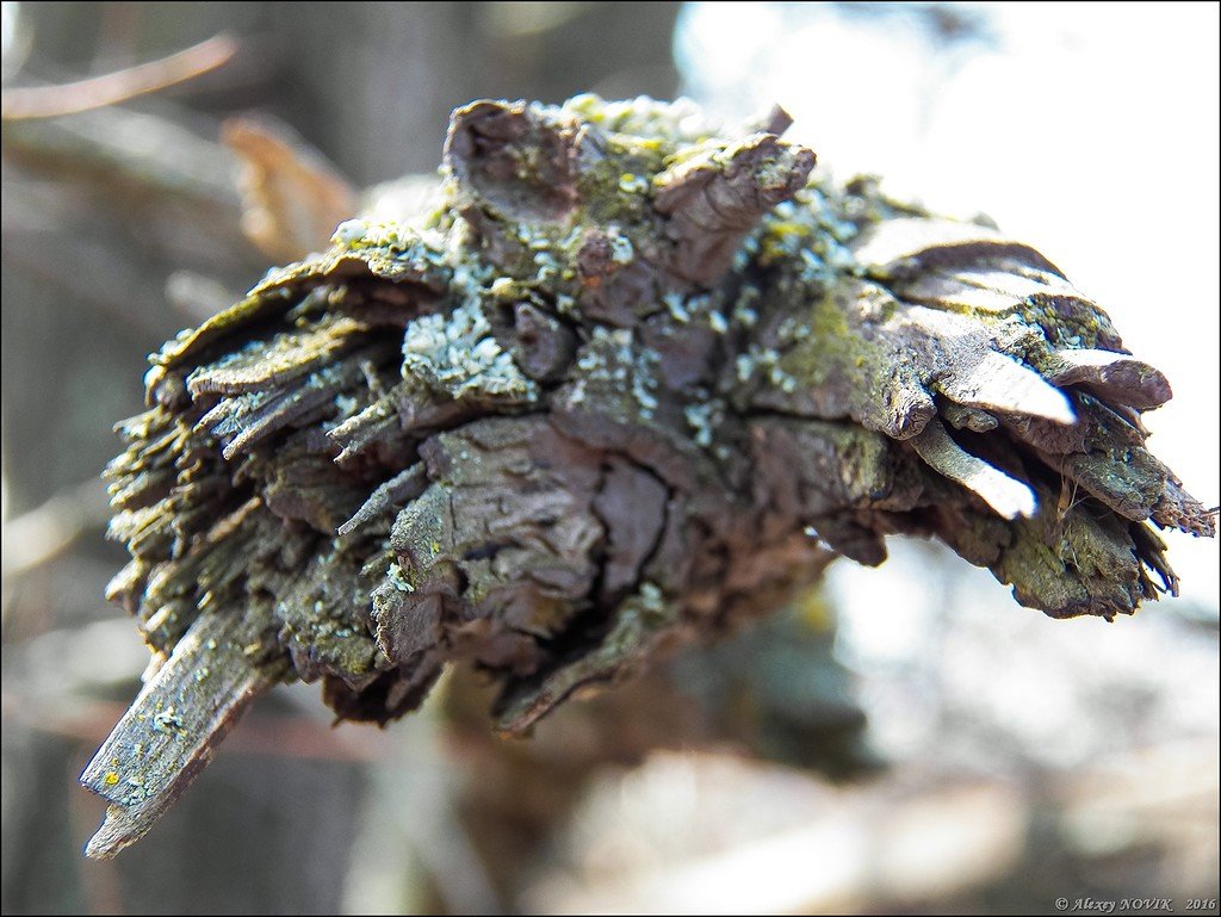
What's the protruding wood shard @ [171, 729]'s width? Report lengths in metres.
Answer: 0.007 metres
What is the length of the protruding wood shard @ [171, 729] at its widest or tallest, whichever is longer? Report lengths in metres.
Answer: 0.020 metres
